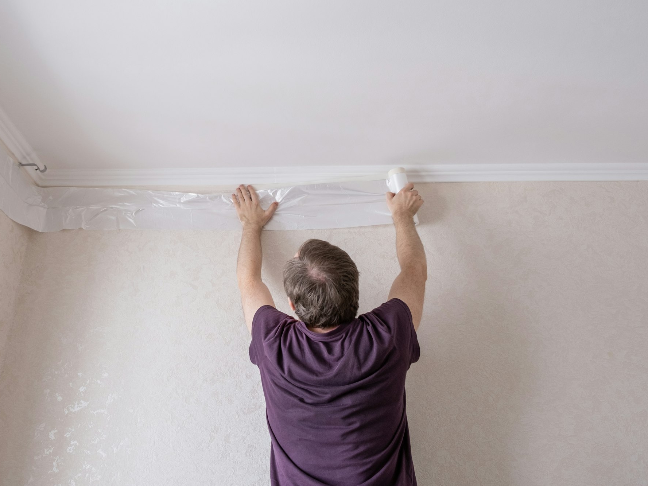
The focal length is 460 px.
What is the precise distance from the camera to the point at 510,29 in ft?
3.87

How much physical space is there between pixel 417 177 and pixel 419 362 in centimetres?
69

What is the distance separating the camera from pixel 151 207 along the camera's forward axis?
173 centimetres

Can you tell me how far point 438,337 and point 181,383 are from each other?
2.90 feet

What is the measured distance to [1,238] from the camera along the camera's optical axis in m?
1.58

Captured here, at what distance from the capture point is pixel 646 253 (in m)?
1.76

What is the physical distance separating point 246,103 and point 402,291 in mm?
743

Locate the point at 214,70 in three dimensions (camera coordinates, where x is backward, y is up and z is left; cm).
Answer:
(-130, 48, 31)

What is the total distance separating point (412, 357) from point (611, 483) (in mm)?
898

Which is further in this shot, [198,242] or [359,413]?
[198,242]

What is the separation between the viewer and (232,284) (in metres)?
1.66

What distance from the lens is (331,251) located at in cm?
126

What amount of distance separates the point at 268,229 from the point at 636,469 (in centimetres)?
149

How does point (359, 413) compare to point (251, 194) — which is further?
point (251, 194)

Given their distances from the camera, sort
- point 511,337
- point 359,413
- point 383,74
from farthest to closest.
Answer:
point 511,337 → point 383,74 → point 359,413

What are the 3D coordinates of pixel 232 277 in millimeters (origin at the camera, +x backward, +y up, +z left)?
(-1664, -123, 327)

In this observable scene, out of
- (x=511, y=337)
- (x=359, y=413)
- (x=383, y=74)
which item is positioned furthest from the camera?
(x=511, y=337)

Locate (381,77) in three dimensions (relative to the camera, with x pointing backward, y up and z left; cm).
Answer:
(-133, 47, -16)

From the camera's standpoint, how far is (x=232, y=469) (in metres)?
1.47

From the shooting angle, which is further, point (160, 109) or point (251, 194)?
point (251, 194)

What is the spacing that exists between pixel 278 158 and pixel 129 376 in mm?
909

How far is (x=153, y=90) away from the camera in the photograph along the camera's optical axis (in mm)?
1373

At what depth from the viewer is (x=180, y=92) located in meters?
1.38
